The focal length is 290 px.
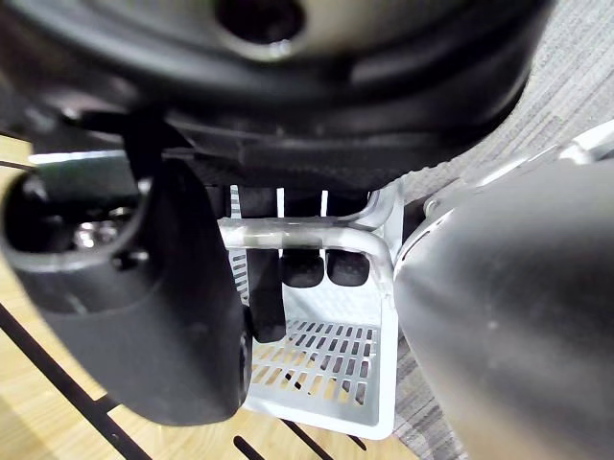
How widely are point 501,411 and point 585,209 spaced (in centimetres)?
9.0

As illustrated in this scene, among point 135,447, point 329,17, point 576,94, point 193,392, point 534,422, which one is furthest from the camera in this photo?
point 576,94

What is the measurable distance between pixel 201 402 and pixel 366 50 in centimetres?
7.9

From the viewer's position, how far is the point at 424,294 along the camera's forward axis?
14.1cm

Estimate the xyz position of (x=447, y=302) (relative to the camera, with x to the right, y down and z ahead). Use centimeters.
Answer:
(6.1, 3.1, 13.1)

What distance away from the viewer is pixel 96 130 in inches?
1.69

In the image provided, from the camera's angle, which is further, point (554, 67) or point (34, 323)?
point (554, 67)

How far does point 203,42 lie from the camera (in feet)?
0.127

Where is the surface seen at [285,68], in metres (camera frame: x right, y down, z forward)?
(-0.004, -0.025, 0.043)

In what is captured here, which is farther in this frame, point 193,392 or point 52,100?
point 193,392

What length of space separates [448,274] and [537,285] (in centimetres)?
3.5

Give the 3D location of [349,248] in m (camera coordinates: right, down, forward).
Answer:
(0.012, 0.005, 0.095)

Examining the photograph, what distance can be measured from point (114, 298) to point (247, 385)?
5.7 cm

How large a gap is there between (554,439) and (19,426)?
0.312 meters

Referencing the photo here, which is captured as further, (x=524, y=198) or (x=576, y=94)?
(x=576, y=94)

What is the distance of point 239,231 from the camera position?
0.096 metres

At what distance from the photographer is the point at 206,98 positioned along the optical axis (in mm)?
44

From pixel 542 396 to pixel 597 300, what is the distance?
3.8cm

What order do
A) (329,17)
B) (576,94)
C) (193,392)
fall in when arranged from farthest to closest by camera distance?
(576,94)
(193,392)
(329,17)

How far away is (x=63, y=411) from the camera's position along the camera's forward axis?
22.1cm

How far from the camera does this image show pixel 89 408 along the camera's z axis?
236mm

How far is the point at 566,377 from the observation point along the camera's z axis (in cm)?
9.0

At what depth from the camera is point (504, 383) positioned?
10.1 cm
